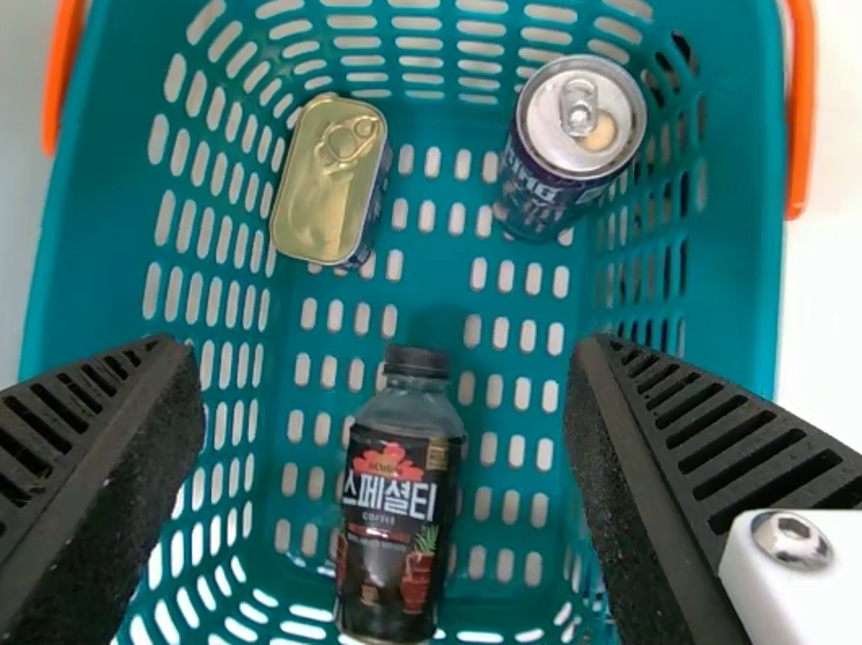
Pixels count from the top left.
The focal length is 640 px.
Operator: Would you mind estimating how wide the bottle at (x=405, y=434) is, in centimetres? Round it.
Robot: 6 cm
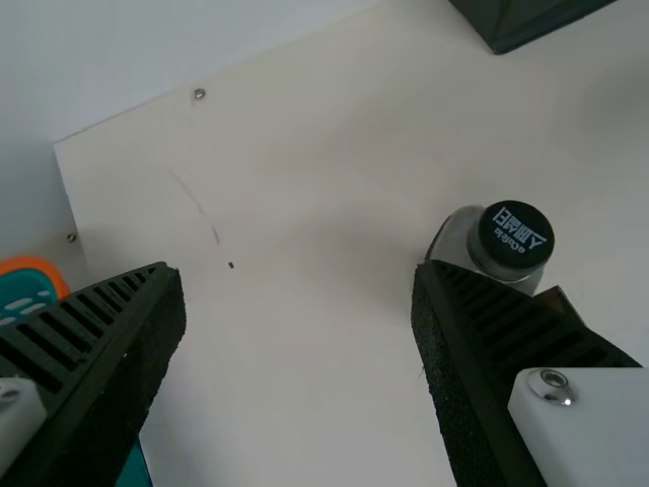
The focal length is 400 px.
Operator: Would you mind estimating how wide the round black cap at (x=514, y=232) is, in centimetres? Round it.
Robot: 4 cm
